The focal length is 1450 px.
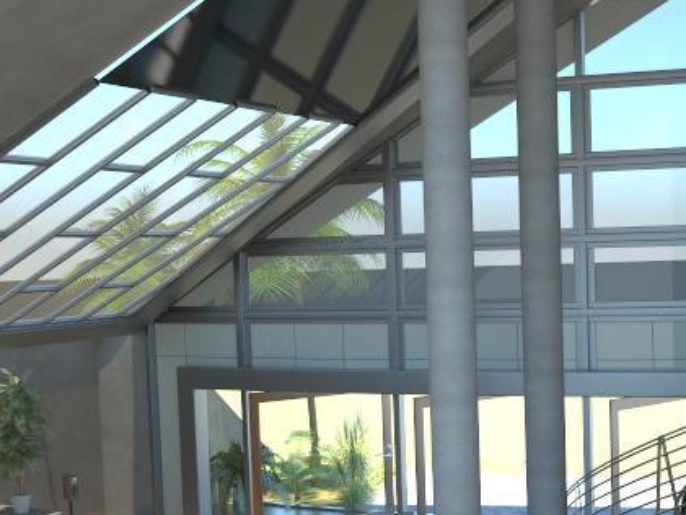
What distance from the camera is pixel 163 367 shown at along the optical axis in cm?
2062

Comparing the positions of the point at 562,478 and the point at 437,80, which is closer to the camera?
the point at 437,80

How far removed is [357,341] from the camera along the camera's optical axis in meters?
18.7

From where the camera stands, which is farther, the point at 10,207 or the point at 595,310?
the point at 595,310

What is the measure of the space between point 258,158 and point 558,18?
3.91 meters

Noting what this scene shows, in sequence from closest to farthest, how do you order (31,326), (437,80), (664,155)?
(437,80) < (664,155) < (31,326)

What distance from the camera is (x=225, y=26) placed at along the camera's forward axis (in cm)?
1262

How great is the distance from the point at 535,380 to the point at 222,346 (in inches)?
295

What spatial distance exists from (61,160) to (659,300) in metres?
7.11

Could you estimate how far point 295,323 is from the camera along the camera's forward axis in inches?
755

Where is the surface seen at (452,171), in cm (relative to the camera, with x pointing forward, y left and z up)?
(1111, -84, 65)

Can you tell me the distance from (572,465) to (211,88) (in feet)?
42.9

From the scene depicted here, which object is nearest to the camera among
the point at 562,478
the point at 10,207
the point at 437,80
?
the point at 437,80

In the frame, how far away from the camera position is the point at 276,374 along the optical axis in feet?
62.4

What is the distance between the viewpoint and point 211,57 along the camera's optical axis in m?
13.1

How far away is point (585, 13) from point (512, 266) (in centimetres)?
311

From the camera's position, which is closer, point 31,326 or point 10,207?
point 10,207

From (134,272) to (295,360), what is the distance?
8.06ft

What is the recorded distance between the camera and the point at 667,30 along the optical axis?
1671 cm

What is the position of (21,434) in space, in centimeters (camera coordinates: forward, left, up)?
(1844, 399, -222)

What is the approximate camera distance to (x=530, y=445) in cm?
1330

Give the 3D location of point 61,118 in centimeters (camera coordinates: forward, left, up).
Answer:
(1277, 238, 117)

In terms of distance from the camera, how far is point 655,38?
16766 millimetres
